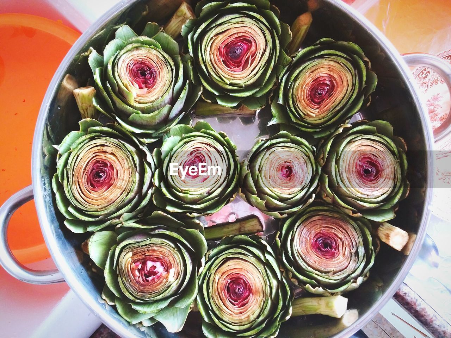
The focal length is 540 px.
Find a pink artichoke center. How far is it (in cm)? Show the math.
Position in the image: (238, 289)
Opposite edges: (235, 274), (241, 307)
Span in the image = √((241 - 235)² + (307 - 274)²) = 34 px
Actual span ≈ 2.8 cm
Depth = focal length · actual span / span in the image = 540 · 2.8 / 34 = 44.5 cm
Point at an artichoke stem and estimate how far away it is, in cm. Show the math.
Position in the image: (220, 109)
Opposite edges: (196, 108), (254, 112)
Span in the image = √((254 - 196)² + (112 - 108)²) = 58 px
Actual span ≈ 5.4 cm
Depth = focal length · actual span / span in the image = 540 · 5.4 / 58 = 50.3 cm
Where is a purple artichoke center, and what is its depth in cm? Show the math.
Position in the image: (149, 270)
Opposite edges: (135, 273), (167, 268)
Span in the image = √((167 - 135)² + (273 - 268)²) = 32 px
Actual span ≈ 2.7 cm
Depth = focal length · actual span / span in the image = 540 · 2.7 / 32 = 45.6 cm
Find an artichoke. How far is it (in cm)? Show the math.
Position in the image: (142, 82)
Opposite edges: (117, 30), (167, 130)
Span in the image = √((167 - 117)² + (130 - 30)²) = 112 px
Actual span ≈ 9.7 cm
Depth = focal length · actual span / span in the image = 540 · 9.7 / 112 = 46.8 cm
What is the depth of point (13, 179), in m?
0.594
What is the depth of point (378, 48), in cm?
44.8
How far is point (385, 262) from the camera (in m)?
0.463
